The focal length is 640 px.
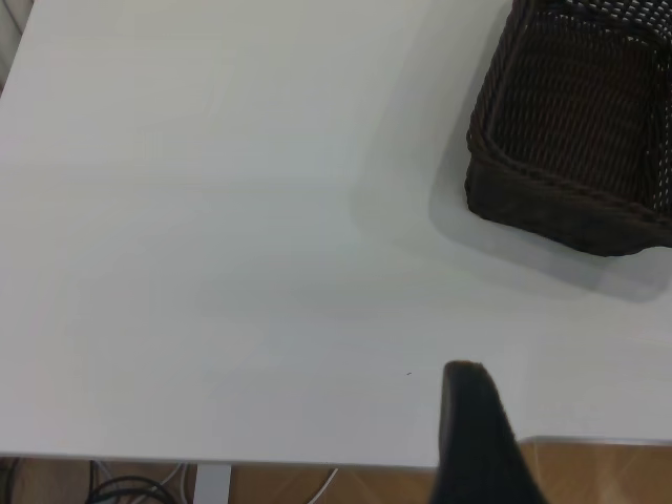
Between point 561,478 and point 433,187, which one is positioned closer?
point 433,187

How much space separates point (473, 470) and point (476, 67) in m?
0.536

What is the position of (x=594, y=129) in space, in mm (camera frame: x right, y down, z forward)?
(209, -108, 540)

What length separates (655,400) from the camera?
12.3cm

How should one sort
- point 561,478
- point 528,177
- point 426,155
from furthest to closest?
point 561,478, point 426,155, point 528,177

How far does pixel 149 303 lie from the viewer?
463 millimetres

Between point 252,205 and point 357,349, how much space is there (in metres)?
0.141

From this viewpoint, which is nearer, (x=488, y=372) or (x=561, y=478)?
(x=488, y=372)

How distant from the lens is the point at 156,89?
0.545m

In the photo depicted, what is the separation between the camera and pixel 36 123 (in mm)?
524

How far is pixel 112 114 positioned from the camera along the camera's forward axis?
53.1 centimetres

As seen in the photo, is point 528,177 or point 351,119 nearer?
point 528,177

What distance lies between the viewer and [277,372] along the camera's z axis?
447mm

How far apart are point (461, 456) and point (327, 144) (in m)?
0.458

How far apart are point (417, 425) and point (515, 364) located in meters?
0.085

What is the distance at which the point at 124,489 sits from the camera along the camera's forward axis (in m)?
1.077

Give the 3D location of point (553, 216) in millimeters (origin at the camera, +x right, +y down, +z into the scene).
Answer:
(152, -31, 466)

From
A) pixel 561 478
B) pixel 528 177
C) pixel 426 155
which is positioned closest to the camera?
pixel 528 177

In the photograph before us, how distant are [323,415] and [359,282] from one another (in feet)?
0.333

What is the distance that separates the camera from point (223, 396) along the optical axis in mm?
438

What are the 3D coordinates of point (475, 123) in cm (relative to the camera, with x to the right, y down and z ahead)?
(9.1, -9.4, 44.3)

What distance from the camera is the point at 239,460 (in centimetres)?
42.2

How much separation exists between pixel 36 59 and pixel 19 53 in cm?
1.7
